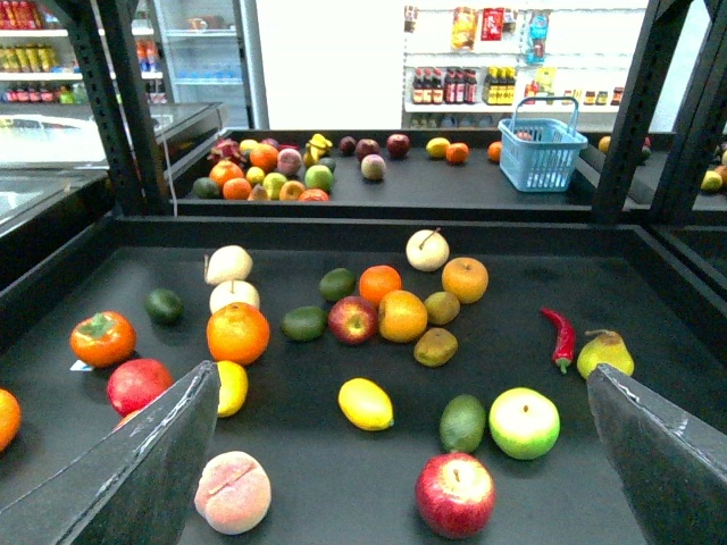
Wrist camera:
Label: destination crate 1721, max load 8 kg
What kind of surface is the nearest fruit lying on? A dark, flat display table
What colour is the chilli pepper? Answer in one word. Red
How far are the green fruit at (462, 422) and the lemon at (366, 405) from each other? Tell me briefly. The distance is about 126 mm.
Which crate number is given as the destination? The destination is crate 1721.
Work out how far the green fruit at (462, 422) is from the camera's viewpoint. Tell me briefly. Around 571 mm.
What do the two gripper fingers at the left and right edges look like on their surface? They are dark grey with a fine pattern of ridged lines.
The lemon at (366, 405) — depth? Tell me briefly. About 602 mm.
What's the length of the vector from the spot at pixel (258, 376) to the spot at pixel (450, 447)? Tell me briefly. It comes to 310 mm.
